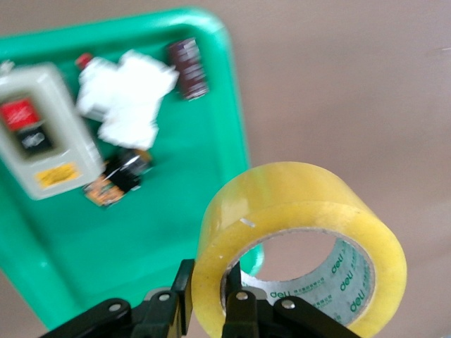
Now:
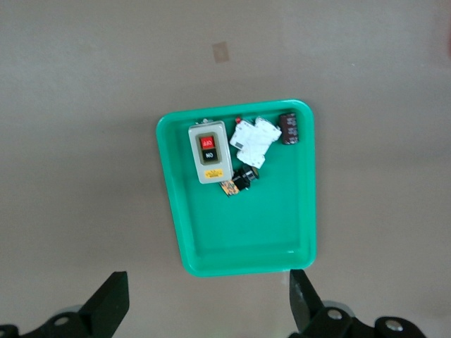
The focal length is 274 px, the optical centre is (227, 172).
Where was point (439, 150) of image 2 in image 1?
[394, 83]
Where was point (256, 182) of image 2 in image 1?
[152, 173]
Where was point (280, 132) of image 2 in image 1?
[174, 76]
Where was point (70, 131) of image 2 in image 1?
out of view
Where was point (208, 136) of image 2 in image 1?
[18, 100]
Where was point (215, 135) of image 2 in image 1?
[33, 97]
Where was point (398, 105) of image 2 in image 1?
[346, 18]
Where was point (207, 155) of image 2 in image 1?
[29, 141]
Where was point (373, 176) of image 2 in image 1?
[321, 132]
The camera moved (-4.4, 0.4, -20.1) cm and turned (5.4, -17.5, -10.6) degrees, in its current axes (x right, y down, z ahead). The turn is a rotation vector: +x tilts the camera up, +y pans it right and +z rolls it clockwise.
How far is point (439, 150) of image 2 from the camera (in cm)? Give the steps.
In image 1: (394, 83)
Lens distortion: small
Without the rotation = (394, 83) rotated by (-5.4, 17.5, 10.6) degrees = (550, 138)
Disparity in x = 550 − 439 = 111 px
Pixels from centre = 550 − 227 = 323 px
Depth = (focal length × move right − pixels from centre × move ahead) / disparity = (274 × (-4.4) − 323 × (-20.1)) / 111 = (-1205.6 − (-6492.3)) / 111 = 5286.7 / 111 = 47.6 cm
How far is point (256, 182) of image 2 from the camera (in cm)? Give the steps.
In image 1: (152, 173)
Lens distortion: small
Without the rotation = (152, 173) rotated by (-5.4, 17.5, 10.6) degrees = (236, 193)
Disparity in x = 236 − 256 = -20 px
Pixels from centre = 236 − 227 = 9 px
Depth = (focal length × move right − pixels from centre × move ahead) / disparity = (274 × (-4.4) − 9 × (-20.1)) / (-20) = (-1205.6 − (-180.9)) / (-20) = -1024.7 / (-20) = 51.2 cm
